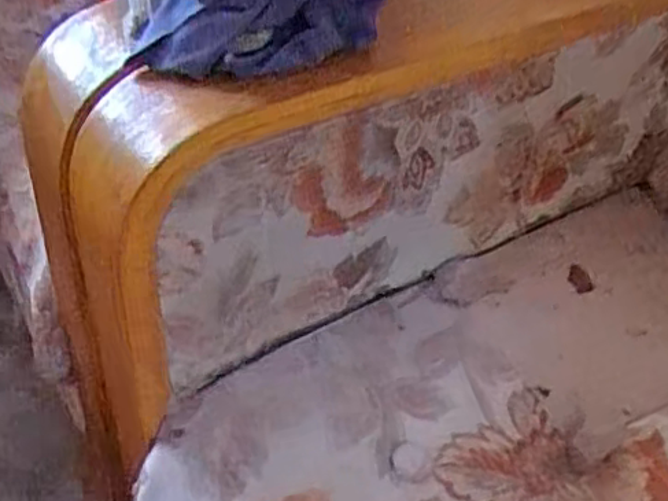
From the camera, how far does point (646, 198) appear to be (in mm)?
724

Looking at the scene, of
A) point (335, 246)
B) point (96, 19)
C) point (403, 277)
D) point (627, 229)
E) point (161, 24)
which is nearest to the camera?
point (161, 24)

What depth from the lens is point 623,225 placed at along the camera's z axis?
0.701m

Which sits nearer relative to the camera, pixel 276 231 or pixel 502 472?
pixel 276 231

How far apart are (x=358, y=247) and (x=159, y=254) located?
0.502 feet

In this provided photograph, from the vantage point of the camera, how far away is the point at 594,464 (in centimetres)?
56.6

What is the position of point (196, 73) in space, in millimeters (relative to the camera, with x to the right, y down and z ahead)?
(-78, -100, 440)

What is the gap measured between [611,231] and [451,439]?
25.6 centimetres

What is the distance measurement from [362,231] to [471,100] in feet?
0.364

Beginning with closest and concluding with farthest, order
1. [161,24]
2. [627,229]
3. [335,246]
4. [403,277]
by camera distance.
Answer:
[161,24], [335,246], [403,277], [627,229]

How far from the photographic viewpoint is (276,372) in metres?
0.557

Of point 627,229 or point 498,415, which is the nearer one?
point 498,415

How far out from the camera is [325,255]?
0.535 metres

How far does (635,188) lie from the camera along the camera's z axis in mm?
719

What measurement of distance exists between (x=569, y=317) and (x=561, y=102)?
168 mm

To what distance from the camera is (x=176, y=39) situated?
1.431ft

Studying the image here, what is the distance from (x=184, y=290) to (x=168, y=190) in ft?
0.284

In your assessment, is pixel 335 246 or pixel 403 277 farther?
pixel 403 277

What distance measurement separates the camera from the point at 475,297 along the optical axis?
619 millimetres

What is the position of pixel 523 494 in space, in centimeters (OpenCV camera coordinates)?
(12.8, 16.6, 54.3)

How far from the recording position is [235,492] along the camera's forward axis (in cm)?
51.1

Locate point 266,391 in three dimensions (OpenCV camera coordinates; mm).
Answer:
(-48, 99, 548)

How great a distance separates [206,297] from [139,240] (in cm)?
7.1
